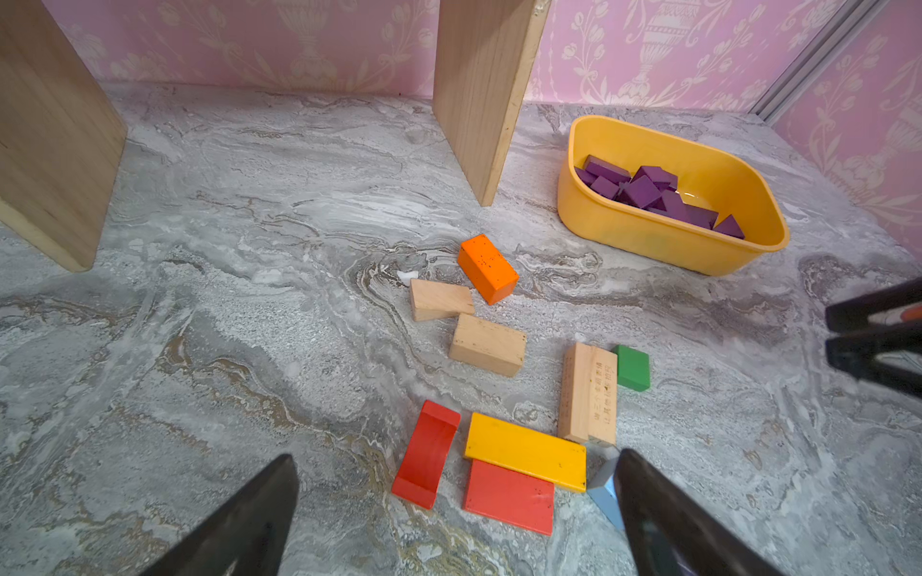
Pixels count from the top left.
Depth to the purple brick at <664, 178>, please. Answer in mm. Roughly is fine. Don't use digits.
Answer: Three hundred ninety-six millimetres.
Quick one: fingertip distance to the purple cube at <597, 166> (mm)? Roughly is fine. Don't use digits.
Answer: Four hundred thirty-three millimetres.
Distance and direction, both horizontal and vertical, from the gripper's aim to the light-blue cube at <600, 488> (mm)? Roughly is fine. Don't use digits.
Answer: Right: one hundred one millimetres; down: one hundred thirty-six millimetres.
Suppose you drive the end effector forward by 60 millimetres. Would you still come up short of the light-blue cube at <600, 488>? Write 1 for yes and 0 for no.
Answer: 1
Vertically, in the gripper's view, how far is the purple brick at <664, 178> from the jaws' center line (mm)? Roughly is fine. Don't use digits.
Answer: Up: sixteen millimetres.
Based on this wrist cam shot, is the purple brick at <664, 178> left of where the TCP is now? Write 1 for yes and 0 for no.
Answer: 0
